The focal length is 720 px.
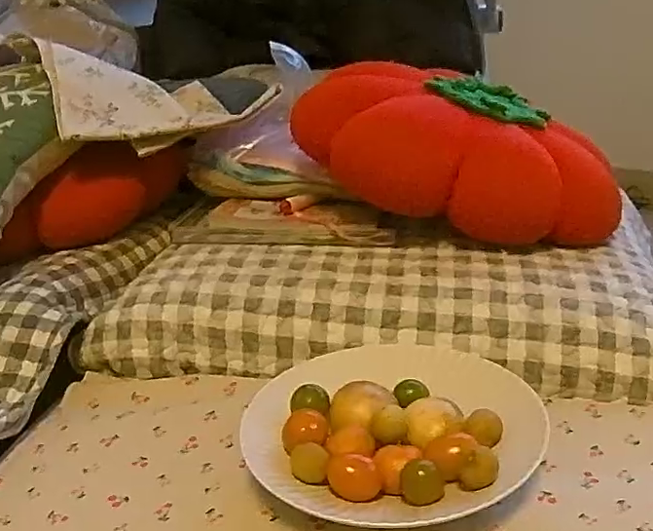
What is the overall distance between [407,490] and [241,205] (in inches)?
19.19

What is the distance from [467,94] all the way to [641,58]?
71.20 inches

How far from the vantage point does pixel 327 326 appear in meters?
0.62

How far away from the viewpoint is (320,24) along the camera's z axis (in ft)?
4.38

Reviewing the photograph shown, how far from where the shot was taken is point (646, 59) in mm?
2254

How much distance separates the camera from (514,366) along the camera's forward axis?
58.6 cm

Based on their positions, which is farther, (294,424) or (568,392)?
(568,392)

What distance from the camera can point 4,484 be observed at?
0.52 m

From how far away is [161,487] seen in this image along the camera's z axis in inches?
19.87

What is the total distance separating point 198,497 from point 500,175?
1.331 ft

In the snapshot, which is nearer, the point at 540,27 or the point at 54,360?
the point at 54,360

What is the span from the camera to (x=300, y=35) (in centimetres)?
135.1

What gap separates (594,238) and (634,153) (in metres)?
1.88

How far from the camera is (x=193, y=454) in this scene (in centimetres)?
54.0

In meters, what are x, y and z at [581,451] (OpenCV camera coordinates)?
(0.194, 0.136, 0.512)

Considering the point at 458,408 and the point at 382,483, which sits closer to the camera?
the point at 382,483

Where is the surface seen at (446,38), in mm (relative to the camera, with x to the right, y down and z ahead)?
(200, -403, 1213)

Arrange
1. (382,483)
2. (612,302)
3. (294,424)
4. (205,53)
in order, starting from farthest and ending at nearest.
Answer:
(205,53) → (612,302) → (294,424) → (382,483)

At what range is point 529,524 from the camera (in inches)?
17.46

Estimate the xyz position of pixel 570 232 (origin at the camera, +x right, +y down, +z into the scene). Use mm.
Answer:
(245, -40, 708)

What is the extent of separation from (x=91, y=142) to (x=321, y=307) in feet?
1.24

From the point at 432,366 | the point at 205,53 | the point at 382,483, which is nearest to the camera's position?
the point at 382,483

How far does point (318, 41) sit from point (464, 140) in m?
0.73
